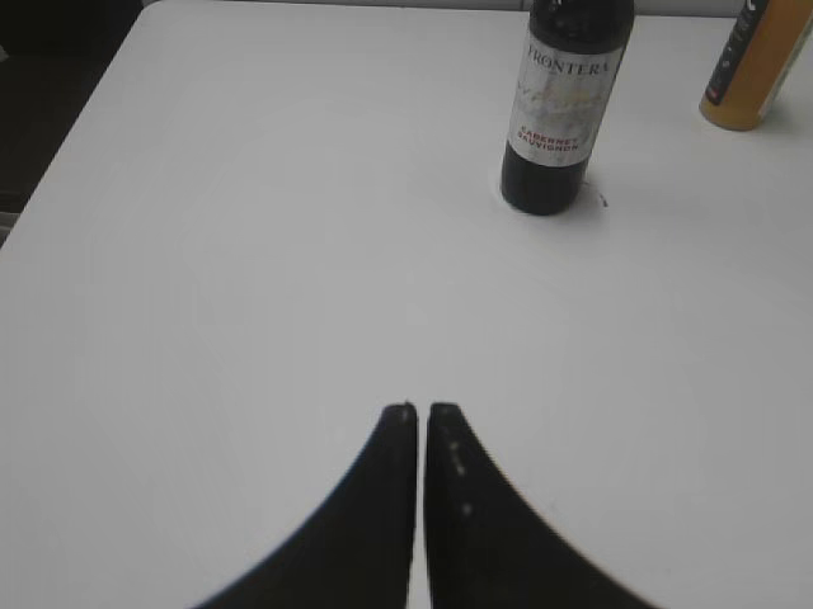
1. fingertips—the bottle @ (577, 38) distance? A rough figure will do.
roughly 12 inches
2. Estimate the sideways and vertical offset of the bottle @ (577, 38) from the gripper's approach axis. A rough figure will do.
right: 4 inches / up: 3 inches
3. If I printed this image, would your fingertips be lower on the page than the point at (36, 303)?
yes
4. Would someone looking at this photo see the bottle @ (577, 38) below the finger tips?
no
